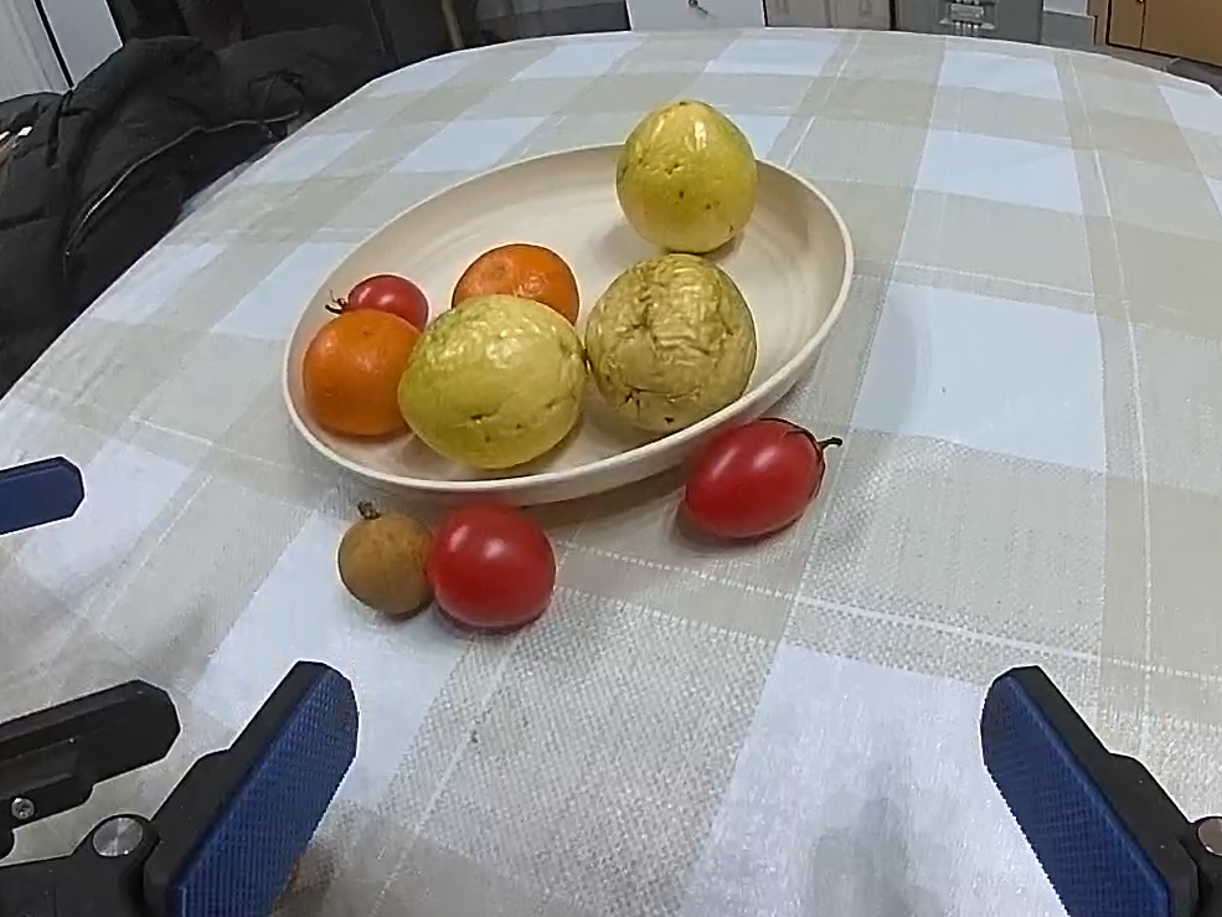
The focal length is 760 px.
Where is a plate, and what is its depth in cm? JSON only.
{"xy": [789, 264], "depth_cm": 29.7}
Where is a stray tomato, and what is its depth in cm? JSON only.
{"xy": [382, 292], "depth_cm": 28.5}
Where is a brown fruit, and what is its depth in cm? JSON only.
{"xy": [382, 556], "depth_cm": 20.2}
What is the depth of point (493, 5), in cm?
232.1
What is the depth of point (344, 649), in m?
0.21
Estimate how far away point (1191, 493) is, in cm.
20.4
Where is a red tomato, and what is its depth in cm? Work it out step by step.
Position in the image: (493, 567)
Edge pixels: (427, 567), (553, 567)
Size in the image = 553 − 427 = 126 px
Actual size ≈ 3.4 cm
Depth = focal length × actual size ÷ size in the image = 760 × 3.4 ÷ 126 = 20.5 cm
